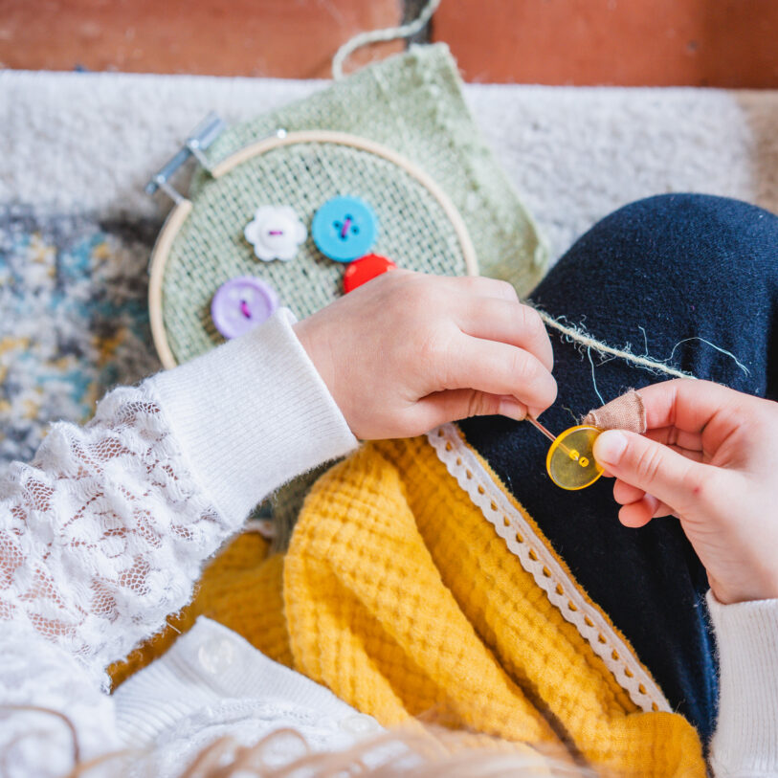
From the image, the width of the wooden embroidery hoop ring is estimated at 0.129 m.
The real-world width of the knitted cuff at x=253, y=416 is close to 0.074 m.
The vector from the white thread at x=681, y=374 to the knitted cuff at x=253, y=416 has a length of 0.160 m.
